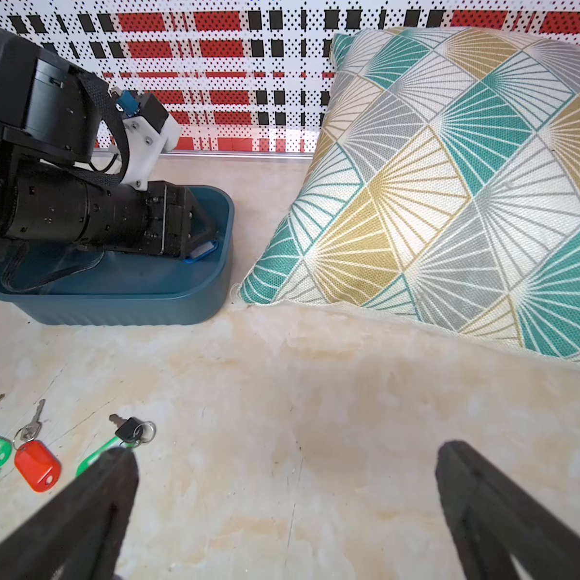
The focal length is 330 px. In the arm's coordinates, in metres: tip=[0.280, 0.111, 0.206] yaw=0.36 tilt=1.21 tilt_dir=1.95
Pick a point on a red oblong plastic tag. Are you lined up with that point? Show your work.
Red oblong plastic tag: pixel (36, 464)
Where the gripper would land if it went straight down: (296, 552)
Error right in the picture ≈ -0.219 m
Error up in the picture ≈ 0.054 m
Picture right, in the arm's axes = (cos(yaw), sin(yaw)) = (cos(0.36), sin(0.36)) = (0.936, 0.352)
Picture up, in the arm's axes = (-sin(yaw), cos(yaw)) = (-0.352, 0.936)
Move = error right × picture right + error up × picture up = -0.219 × (0.936, 0.352) + 0.054 × (-0.352, 0.936) = (-0.224, -0.027) m
Target = tip + move = (0.280, 0.111) + (-0.224, -0.027) = (0.056, 0.084) m
Length of the move = √((-0.224)² + (-0.027)²) = 0.226 m
Lined up (within 0.02 m)? 0.226 ≥ 0.02, so no
